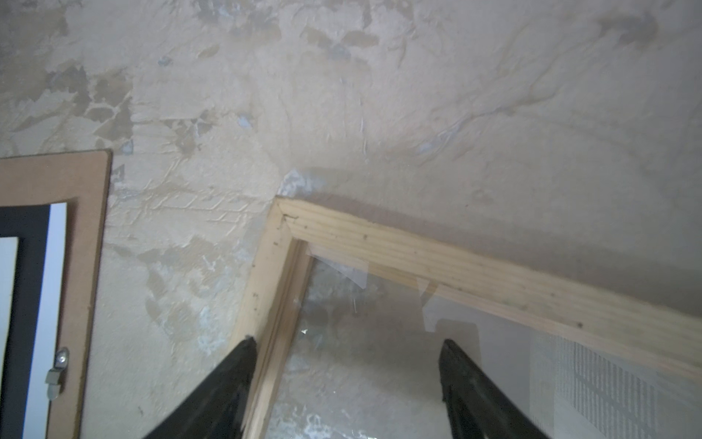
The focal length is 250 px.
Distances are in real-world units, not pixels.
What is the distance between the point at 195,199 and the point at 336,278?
0.289 ft

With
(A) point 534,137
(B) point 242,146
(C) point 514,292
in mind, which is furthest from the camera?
(B) point 242,146

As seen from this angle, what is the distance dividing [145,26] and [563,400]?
0.942ft

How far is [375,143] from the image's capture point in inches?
4.81

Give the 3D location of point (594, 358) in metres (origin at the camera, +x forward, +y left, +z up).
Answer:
(0.099, -0.095, -0.051)

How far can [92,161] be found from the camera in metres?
0.15

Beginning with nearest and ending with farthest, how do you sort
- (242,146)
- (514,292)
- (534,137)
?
(514,292) → (534,137) → (242,146)

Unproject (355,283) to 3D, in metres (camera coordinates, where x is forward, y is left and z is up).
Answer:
(0.116, -0.002, -0.028)

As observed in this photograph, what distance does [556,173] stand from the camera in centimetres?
10.8

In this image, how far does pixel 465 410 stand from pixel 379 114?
0.382 ft

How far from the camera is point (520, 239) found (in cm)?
10.7

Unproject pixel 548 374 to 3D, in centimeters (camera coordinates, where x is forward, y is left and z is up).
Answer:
(10.1, -7.9, -5.8)

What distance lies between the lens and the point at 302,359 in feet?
0.38

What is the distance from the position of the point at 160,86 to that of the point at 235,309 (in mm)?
133

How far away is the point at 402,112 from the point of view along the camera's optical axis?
0.12 m

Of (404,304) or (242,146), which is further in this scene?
(242,146)

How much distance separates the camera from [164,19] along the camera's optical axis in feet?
0.51

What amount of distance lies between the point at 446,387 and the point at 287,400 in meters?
0.07

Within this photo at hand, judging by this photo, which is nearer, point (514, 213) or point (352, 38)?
point (514, 213)

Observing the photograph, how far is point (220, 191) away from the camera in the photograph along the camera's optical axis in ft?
0.43

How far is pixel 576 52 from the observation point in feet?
0.37

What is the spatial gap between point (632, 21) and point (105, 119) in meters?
0.28
